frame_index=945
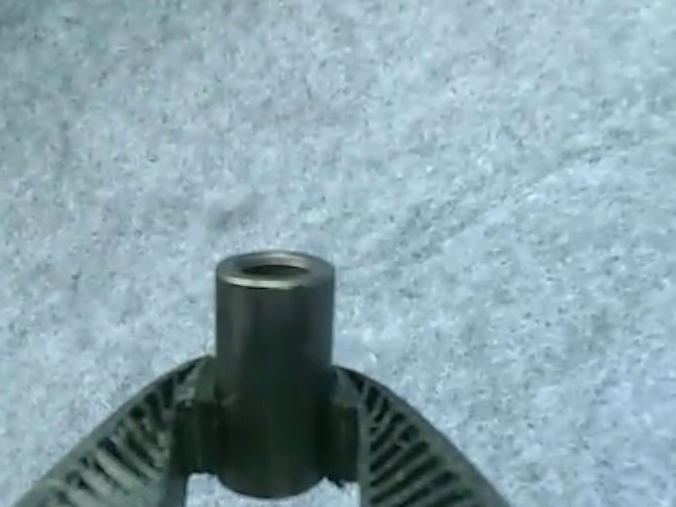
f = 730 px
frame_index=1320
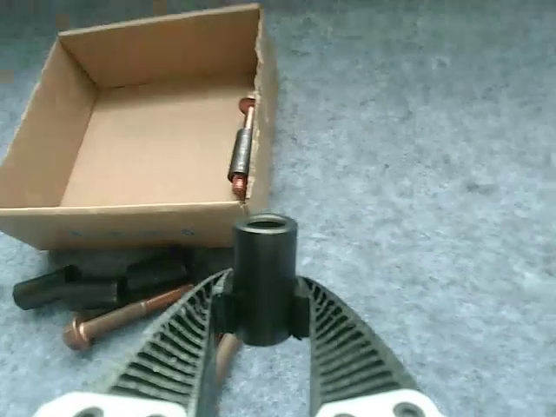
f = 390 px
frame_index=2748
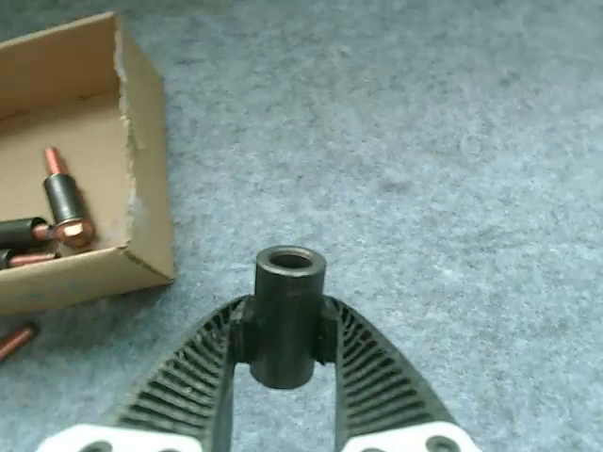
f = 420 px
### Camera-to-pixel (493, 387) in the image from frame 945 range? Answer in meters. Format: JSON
{"estimate_m": 0.177}

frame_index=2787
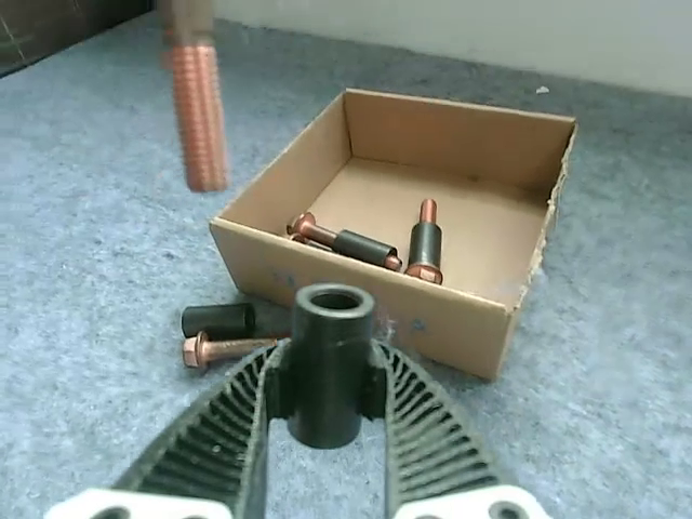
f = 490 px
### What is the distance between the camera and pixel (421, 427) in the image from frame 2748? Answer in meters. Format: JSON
{"estimate_m": 0.077}

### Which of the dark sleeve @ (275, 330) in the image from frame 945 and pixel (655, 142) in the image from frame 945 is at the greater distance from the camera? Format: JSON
{"estimate": "pixel (655, 142) in the image from frame 945"}

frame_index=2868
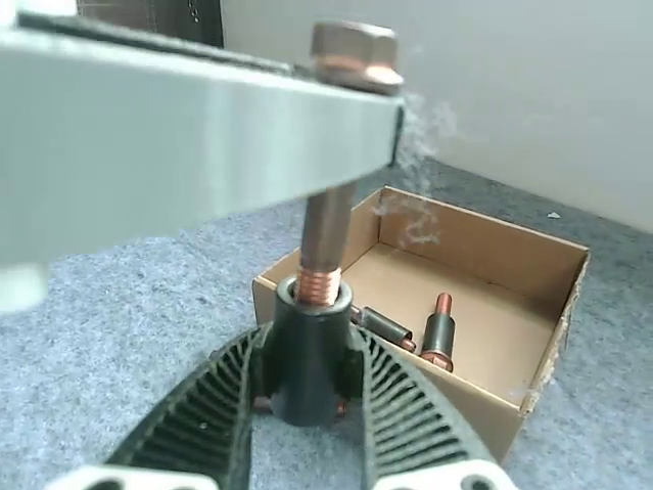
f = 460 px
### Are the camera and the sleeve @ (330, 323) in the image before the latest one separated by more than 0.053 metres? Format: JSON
{"estimate": true}

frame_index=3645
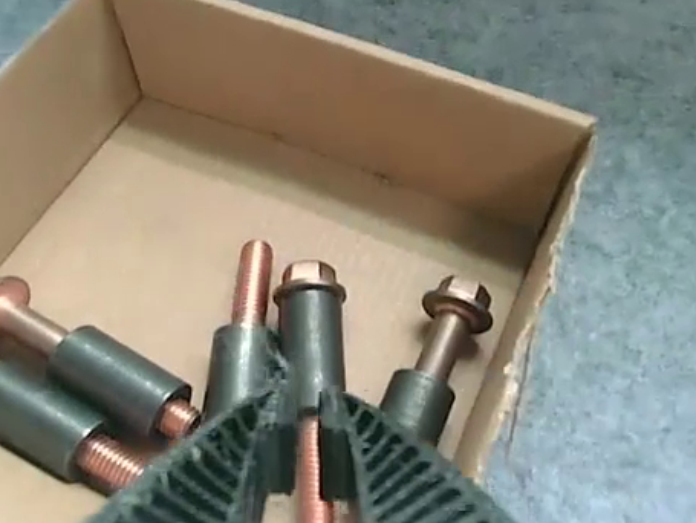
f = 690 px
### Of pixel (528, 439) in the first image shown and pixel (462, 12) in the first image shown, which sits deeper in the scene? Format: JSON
{"estimate": "pixel (462, 12) in the first image shown"}

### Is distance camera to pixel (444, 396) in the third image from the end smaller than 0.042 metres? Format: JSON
{"estimate": false}

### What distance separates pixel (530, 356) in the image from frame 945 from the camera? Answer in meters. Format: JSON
{"estimate_m": 0.176}

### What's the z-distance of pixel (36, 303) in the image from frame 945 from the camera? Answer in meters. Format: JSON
{"estimate_m": 0.220}

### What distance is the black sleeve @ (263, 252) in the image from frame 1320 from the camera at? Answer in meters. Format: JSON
{"estimate_m": 0.102}

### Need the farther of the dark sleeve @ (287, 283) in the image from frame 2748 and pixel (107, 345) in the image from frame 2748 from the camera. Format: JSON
{"estimate": "pixel (107, 345) in the image from frame 2748"}

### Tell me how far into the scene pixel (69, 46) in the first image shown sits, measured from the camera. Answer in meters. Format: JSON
{"estimate_m": 0.243}

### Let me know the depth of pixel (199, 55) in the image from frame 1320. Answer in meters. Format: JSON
{"estimate_m": 0.293}

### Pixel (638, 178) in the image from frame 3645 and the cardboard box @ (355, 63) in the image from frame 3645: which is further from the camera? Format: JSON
{"estimate": "pixel (638, 178) in the image from frame 3645"}

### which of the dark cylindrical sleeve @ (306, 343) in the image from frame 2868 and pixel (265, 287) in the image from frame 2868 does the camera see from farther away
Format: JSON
{"estimate": "pixel (265, 287) in the image from frame 2868"}

